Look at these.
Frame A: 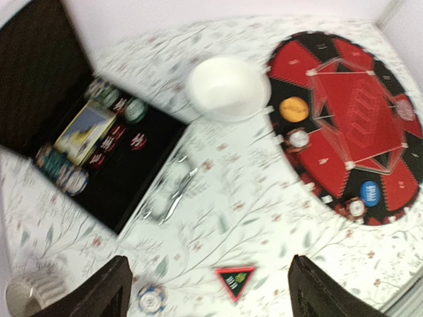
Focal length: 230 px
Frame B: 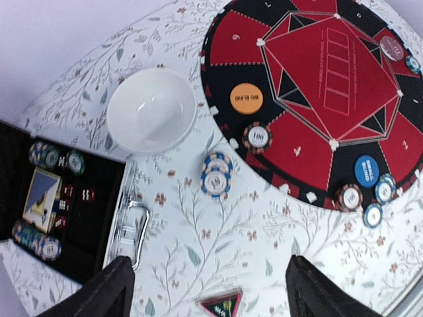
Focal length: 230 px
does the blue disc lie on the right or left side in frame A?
Right.
